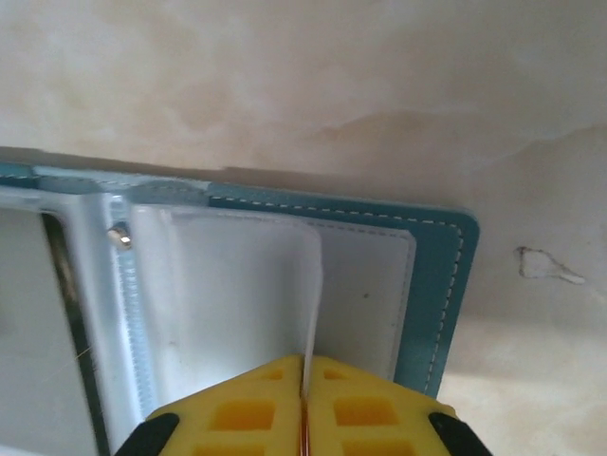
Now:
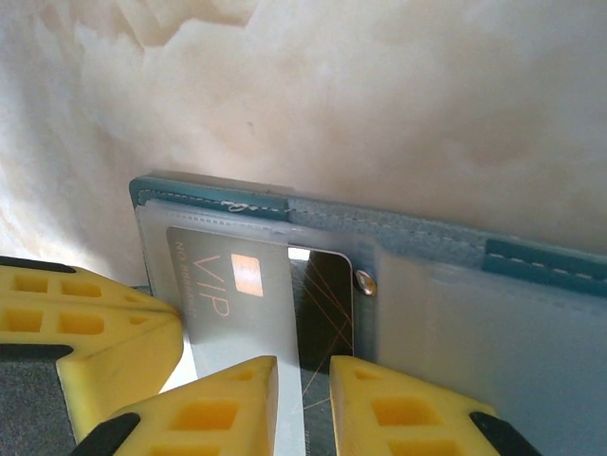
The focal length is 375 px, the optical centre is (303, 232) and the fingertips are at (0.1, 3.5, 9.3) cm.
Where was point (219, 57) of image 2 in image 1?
out of view
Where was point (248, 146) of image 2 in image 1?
out of view
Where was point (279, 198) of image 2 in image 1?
[25, 165]
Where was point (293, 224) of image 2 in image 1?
[42, 191]
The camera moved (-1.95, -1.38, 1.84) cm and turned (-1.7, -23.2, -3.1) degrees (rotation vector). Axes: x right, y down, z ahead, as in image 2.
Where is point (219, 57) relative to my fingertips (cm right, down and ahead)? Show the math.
Match in image 1: out of view, so can't triangulate
Depth ≈ 8.3 cm
Right of the camera = (x - centre x) * depth / focal length = (219 - 303) * 8.3 / 375 = -1.9 cm
Down from the camera = (y - centre y) * depth / focal length = (57 - 232) * 8.3 / 375 = -3.9 cm
From the fingertips = (right, down, depth) - fingertips = (-1.9, -3.9, 8.3) - (0.1, 3.5, 9.3) = (-2.0, -7.4, -1.0) cm
If I closed now, would that point be between the fingertips? no
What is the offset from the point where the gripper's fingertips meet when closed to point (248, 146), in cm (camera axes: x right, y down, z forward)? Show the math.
Match in image 1: out of view, so can't triangulate
Depth ≈ 8.8 cm
Right of the camera = (x - centre x) * depth / focal length = (248 - 303) * 8.8 / 375 = -1.3 cm
Down from the camera = (y - centre y) * depth / focal length = (146 - 232) * 8.8 / 375 = -2.0 cm
From the fingertips = (right, down, depth) - fingertips = (-1.3, -2.0, 8.8) - (0.1, 3.5, 9.3) = (-1.4, -5.5, -0.5) cm
If I closed now, would that point be between the fingertips? no
